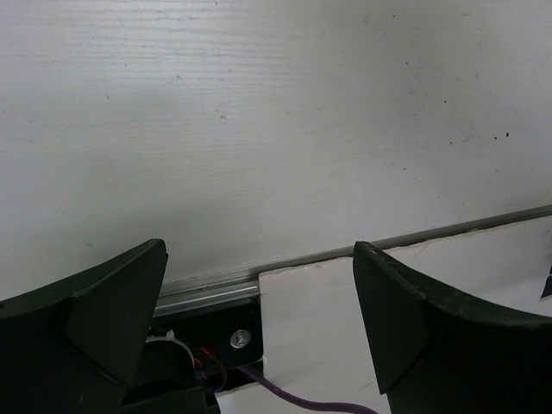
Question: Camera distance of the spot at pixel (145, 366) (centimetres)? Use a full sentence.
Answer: The camera sees the spot at pixel (145, 366) at a depth of 24.8 cm.

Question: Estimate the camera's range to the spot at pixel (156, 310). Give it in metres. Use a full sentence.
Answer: Looking through the camera, the spot at pixel (156, 310) is about 0.289 m away.

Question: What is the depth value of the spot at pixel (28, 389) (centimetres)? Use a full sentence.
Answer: Relative to the camera, the spot at pixel (28, 389) sits at a depth of 7.0 cm.

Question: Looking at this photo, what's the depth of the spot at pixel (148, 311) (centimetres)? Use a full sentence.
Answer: In this image, the depth of the spot at pixel (148, 311) is roughly 13.2 cm.

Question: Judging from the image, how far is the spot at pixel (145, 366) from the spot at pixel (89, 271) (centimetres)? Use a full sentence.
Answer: Between the spot at pixel (145, 366) and the spot at pixel (89, 271), the distance is 17.6 cm.

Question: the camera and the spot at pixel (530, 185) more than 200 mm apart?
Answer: yes

